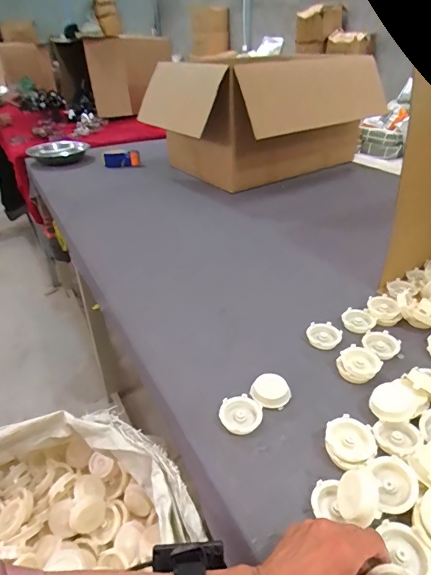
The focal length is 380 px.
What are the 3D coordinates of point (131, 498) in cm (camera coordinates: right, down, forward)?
(-14.0, 35.2, 64.2)

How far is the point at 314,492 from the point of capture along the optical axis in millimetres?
443

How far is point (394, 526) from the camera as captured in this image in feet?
1.34

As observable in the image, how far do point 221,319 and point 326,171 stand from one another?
0.69 m

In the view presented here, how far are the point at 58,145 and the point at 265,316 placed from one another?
4.075 feet

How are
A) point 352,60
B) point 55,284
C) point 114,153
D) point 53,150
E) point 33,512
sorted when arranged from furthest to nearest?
point 55,284 → point 53,150 → point 114,153 → point 352,60 → point 33,512

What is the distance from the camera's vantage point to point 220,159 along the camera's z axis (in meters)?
1.27

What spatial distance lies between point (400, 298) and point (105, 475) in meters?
0.62

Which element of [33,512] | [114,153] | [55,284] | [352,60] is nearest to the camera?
[33,512]

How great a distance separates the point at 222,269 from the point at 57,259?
3.533 feet

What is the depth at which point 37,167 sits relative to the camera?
1.59 meters

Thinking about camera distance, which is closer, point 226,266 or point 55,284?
point 226,266

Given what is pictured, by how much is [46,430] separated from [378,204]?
1096 mm

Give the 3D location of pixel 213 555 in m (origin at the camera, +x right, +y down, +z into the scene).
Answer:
(-0.002, 0.262, 0.376)

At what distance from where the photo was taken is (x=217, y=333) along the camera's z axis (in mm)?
1450

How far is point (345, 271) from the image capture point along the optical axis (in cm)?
133.9

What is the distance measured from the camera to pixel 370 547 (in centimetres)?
34.4

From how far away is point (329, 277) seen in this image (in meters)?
1.34

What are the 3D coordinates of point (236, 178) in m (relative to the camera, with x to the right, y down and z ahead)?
(0.072, -0.379, 1.329)

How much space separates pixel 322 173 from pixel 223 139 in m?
0.46

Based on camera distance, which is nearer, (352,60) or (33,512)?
(33,512)

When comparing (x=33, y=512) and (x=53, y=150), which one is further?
(x=53, y=150)

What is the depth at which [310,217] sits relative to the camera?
4.045 ft
